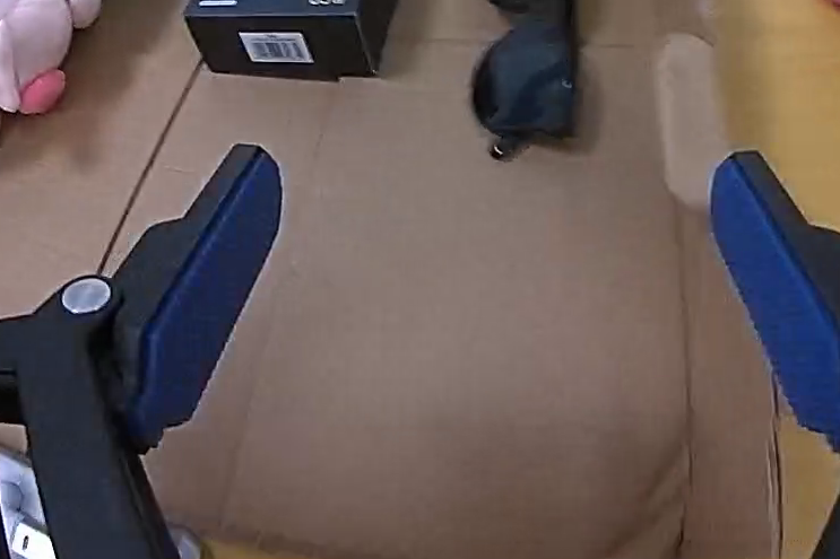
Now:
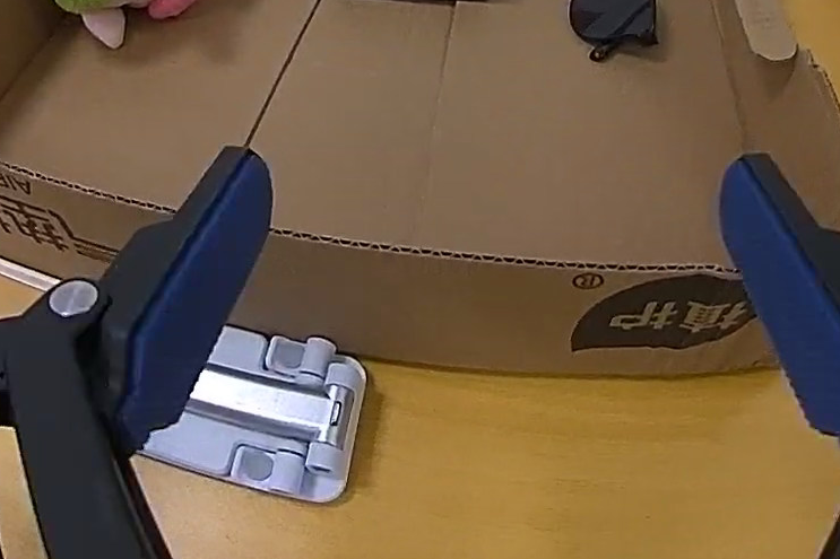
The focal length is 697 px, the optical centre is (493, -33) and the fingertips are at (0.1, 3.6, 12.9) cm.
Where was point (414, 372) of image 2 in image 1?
[252, 555]
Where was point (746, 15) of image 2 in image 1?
[670, 124]
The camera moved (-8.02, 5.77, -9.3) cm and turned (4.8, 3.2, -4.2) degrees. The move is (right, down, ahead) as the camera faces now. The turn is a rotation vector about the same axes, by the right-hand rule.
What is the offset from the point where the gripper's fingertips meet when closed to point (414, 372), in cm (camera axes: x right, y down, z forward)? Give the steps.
In image 1: (252, 555)
Lens distortion: too large to triangulate
Depth ≈ 24.2 cm
Right of the camera ≈ -3.2 cm
Down from the camera ≈ 16.1 cm
Offset = (right, down, depth) - fingertips = (-3.2, 16.1, 24.2) - (0.1, 3.6, 12.9) = (-3.3, 12.5, 11.3) cm
Between the fingers? no
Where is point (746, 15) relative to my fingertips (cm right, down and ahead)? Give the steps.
In image 1: (670, 124)
Lens distortion: small
Without the rotation = (670, 124) rotated by (-4.8, -3.2, 4.2) degrees = (619, 196)
Disparity in y = 196 - 15 = 181 px
Pixels from centre = 196 - (-33) = 229 px
Depth = (focal length * move down - pixels from centre * move ahead) / disparity = (697 * 5.77 - 229 * (-9.3)) / 181 = (4021.69 - (-2129.7)) / 181 = 6151.39 / 181 = 34.0 cm
Right of the camera ≈ 12.9 cm
Down from the camera ≈ 2.5 cm
Offset = (right, down, depth) - fingertips = (12.9, 2.5, 34.0) - (0.1, 3.6, 12.9) = (12.8, -1.1, 21.1) cm
Between the fingers? no
